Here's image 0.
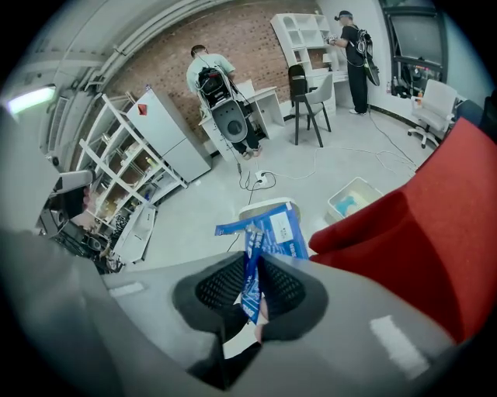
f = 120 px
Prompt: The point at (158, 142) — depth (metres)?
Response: 1.37 m.

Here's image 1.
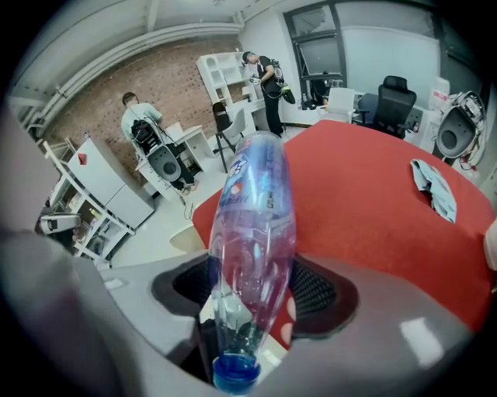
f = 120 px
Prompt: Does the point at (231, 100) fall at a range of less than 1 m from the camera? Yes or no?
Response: No.

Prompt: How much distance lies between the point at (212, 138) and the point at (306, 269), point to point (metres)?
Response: 2.80 m.

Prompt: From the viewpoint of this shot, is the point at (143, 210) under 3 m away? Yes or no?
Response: Yes.

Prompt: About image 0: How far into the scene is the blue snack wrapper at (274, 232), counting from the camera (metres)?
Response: 0.12 m.

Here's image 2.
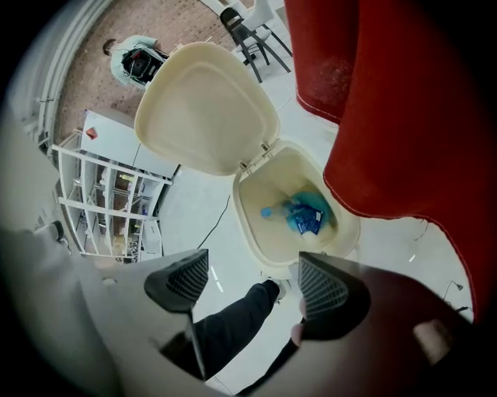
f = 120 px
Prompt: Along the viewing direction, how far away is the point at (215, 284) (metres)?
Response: 0.80 m.

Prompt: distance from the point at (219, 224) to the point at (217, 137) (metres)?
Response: 0.78 m.

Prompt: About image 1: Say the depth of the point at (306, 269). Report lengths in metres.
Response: 0.06 m.

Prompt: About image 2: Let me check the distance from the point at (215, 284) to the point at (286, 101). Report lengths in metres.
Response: 1.57 m.

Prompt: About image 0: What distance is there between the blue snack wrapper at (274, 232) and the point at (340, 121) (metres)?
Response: 2.26 m.

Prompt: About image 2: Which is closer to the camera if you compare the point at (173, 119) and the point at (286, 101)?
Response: The point at (173, 119).

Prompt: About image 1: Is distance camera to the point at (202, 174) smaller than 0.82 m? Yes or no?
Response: No.

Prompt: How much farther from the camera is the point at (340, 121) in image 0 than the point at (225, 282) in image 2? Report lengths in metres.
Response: 0.67 m.

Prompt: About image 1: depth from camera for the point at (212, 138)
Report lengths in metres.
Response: 2.38 m.

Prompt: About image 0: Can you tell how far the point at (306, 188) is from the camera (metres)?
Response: 1.02 m.

